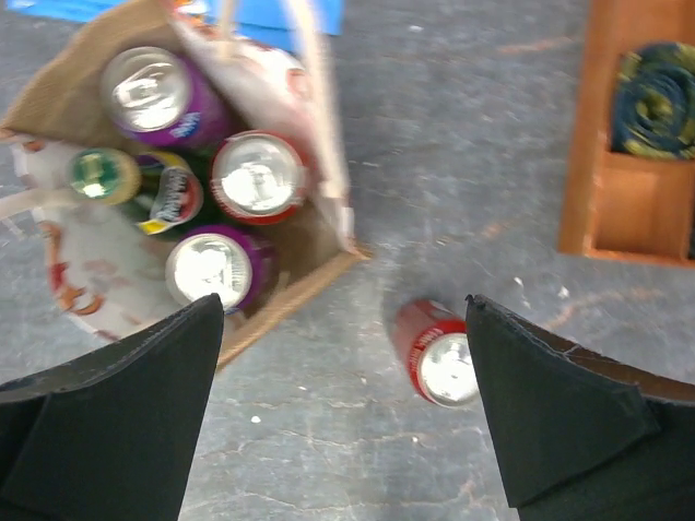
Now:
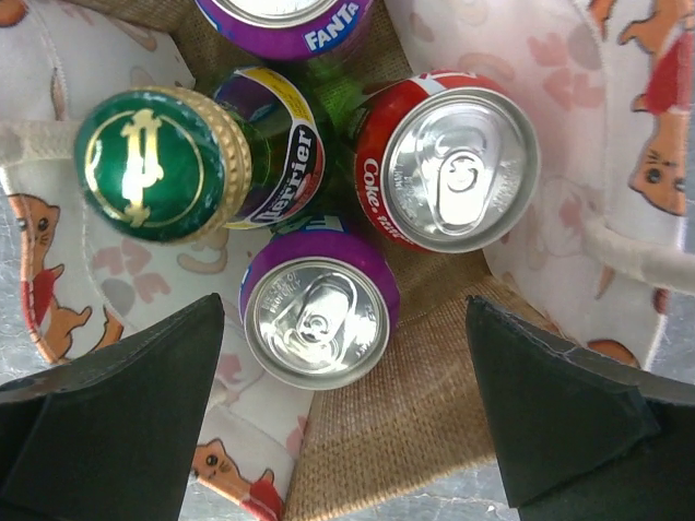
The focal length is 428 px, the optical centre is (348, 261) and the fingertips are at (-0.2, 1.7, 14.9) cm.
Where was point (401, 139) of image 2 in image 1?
[225, 165]
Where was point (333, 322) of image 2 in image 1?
[216, 269]
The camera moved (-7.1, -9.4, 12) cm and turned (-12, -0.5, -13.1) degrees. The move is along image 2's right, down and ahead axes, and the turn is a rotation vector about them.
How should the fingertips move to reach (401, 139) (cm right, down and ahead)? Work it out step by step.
In image 1: (225, 165)
Lens distortion: small
Corrected for the turn = (225, 165) rotated by (12, 0.5, 13.1) degrees = (257, 38)
Shift in x = 257 - 401 = -144 px
Pixels from centre = 257 - 348 = -91 px
Depth = (focal length * move right - pixels from centre * move ahead) / shift = (428 * (-7.1) - (-91) * 12) / (-144) = (-3038.8 - (-1092)) / (-144) = -1946.8 / (-144) = 13.5 cm
Right of the camera = (x - centre x) * depth / focal length = (401 - 348) * 13.5 / 428 = 1.7 cm
Down from the camera = (y - centre y) * depth / focal length = (139 - 261) * 13.5 / 428 = -3.8 cm
From the fingertips = (right, down, depth) - fingertips = (1.7, -3.8, 13.5) - (-0.2, 1.7, 14.9) = (1.9, -5.5, -1.4) cm
Would closing now pinch that exact spot? no
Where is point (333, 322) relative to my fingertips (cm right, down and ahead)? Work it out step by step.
In image 1: (216, 269)
Lens distortion: small
Corrected for the turn = (216, 269) rotated by (12, 0.5, 13.1) degrees = (229, 148)
Shift in y = 148 - 322 = -174 px
Pixels from centre = 148 - 261 = -113 px
Depth = (focal length * move down - pixels from centre * move ahead) / shift = (428 * (-9.4) - (-113) * 12) / (-174) = (-4023.2 - (-1356)) / (-174) = -2667.2 / (-174) = 15.3 cm
Right of the camera = (x - centre x) * depth / focal length = (333 - 348) * 15.3 / 428 = -0.5 cm
Down from the camera = (y - centre y) * depth / focal length = (322 - 261) * 15.3 / 428 = 2.2 cm
From the fingertips = (right, down, depth) - fingertips = (-0.5, 2.2, 15.3) - (-0.2, 1.7, 14.9) = (-0.3, 0.5, 0.4) cm
Would closing now pinch that exact spot? yes
